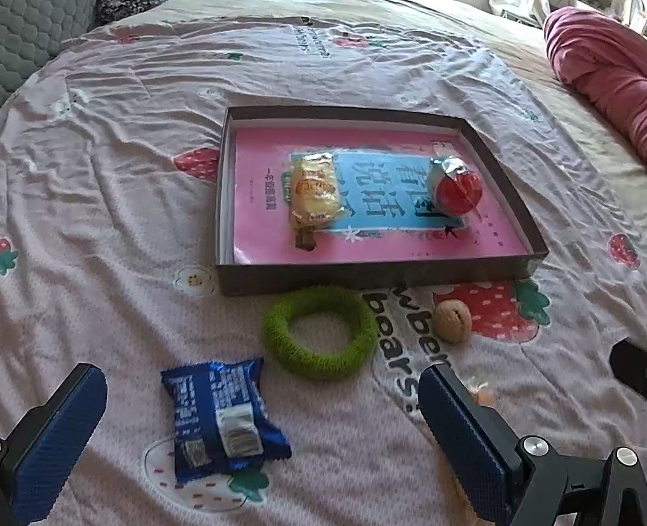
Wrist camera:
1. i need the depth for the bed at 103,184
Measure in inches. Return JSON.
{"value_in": 13.1}
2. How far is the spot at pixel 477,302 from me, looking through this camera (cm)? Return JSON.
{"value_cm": 30.4}
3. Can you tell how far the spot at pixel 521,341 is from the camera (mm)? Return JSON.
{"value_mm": 282}
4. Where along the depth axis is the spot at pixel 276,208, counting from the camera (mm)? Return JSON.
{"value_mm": 338}
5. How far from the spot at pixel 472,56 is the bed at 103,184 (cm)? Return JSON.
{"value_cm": 77.4}
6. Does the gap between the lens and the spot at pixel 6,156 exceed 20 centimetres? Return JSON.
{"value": true}
